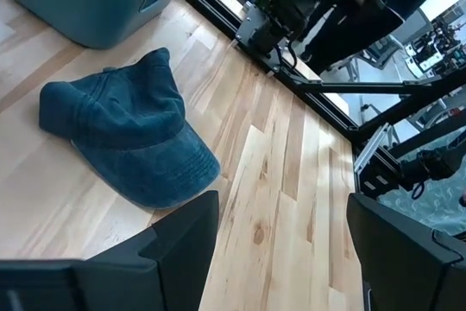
Aiming the tool tip at the blue bin at [97, 22] without moving forward requires 21.6 cm to the left and 9.5 cm up.
In the wrist camera view, aligning the jaws with the blue hat takes a move of 17.2 cm to the left and 0.0 cm up.
The approach-axis offset between the TCP and the blue hat is 20.3 cm.
